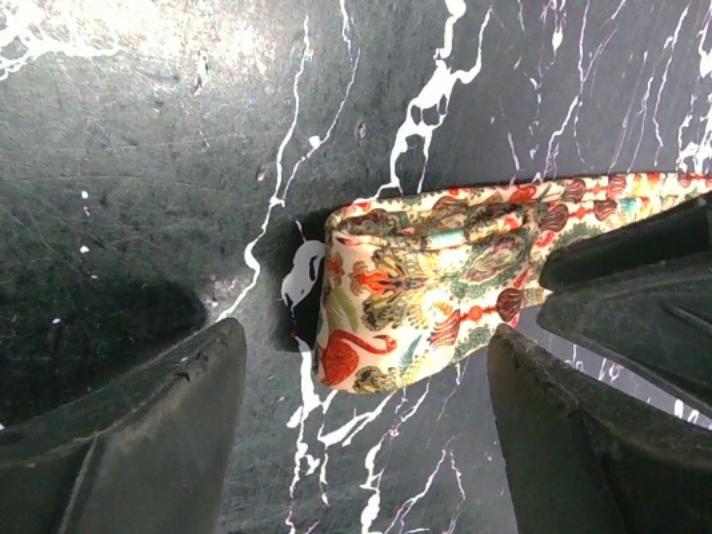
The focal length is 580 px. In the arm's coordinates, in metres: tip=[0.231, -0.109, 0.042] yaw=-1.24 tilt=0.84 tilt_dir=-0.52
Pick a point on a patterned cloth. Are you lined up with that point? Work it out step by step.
Patterned cloth: pixel (436, 254)
Where the gripper would land, going straight down: (346, 321)
Offset right in the image: about 0.025 m
Offset up in the image: about 0.015 m
Image right, in the arm's axes = (cos(yaw), sin(yaw)) = (cos(-1.24), sin(-1.24)) = (0.325, -0.946)
Image up, in the arm's axes = (-sin(yaw), cos(yaw)) = (0.946, 0.325)
Move = offset right * image right + offset up * image up = 0.025 * (0.325, -0.946) + 0.015 * (0.946, 0.325) = (0.022, -0.019) m
Target = tip + move = (0.231, -0.109) + (0.022, -0.019) = (0.253, -0.128) m
Distance to move = sqrt(0.022^2 + (-0.019)^2) = 0.029 m
Lined up (within 0.02 m)? 0.029 >= 0.02, so no
